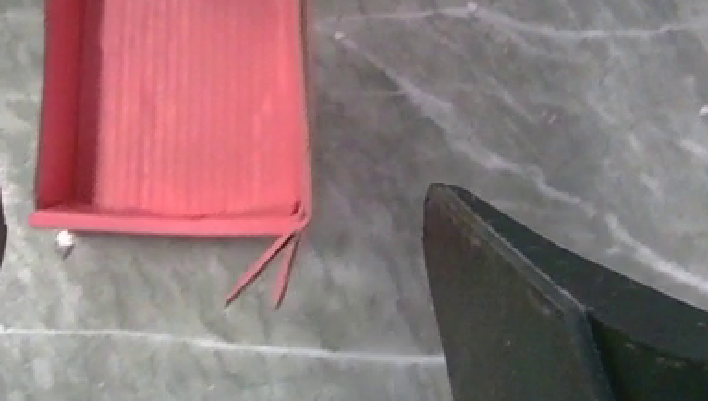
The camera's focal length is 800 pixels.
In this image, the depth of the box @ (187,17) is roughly 257mm.
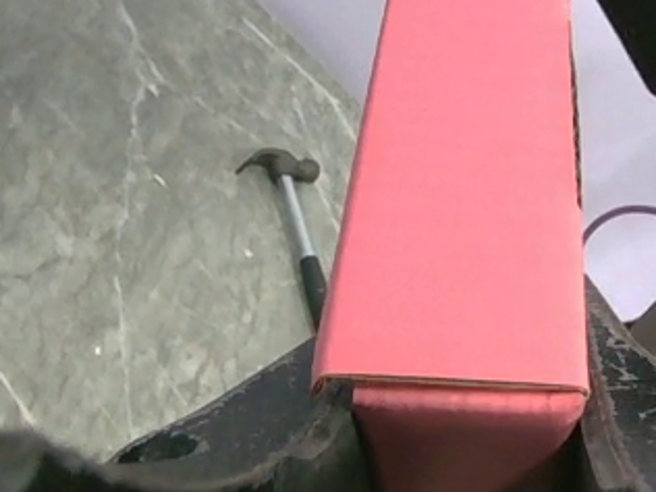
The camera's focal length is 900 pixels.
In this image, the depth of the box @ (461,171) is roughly 97mm.
